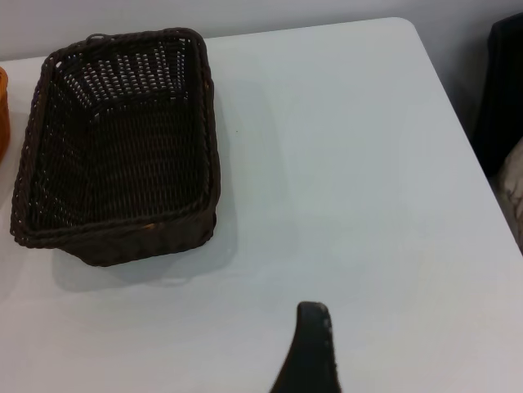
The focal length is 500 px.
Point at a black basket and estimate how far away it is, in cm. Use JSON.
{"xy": [119, 142], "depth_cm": 61.1}
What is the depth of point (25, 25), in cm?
69.5
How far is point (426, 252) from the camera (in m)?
0.51
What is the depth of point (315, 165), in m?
0.58
